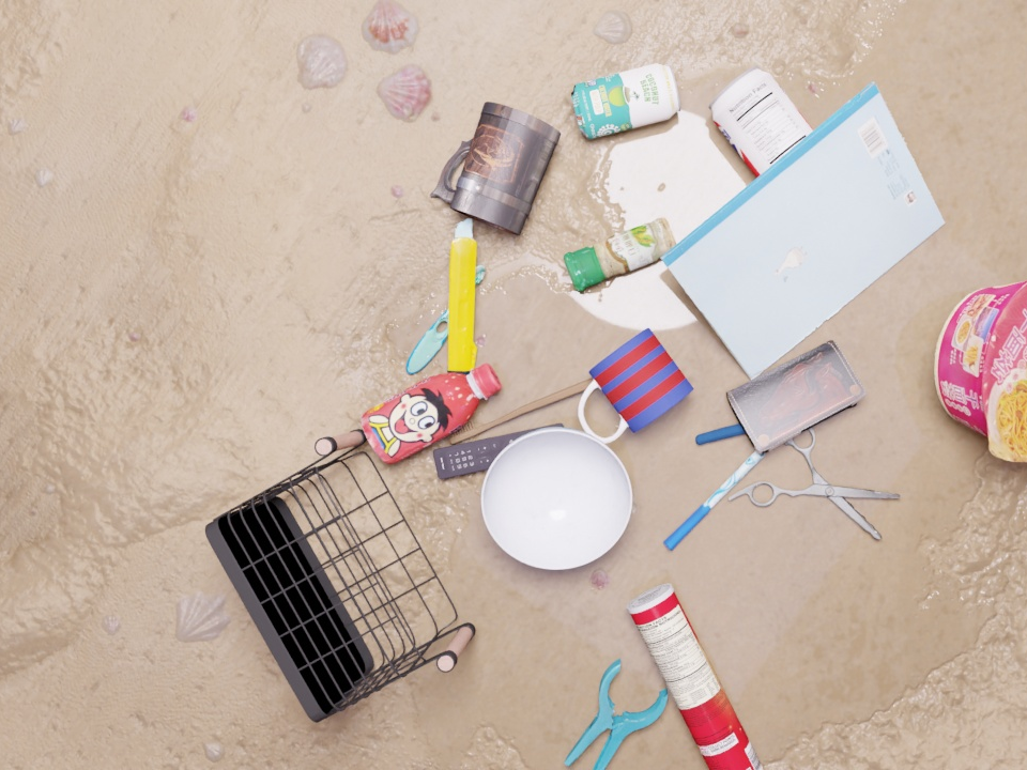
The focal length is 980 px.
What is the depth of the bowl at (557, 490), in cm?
97.0
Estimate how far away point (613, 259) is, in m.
0.962
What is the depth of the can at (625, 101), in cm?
97.1
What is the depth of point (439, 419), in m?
0.953
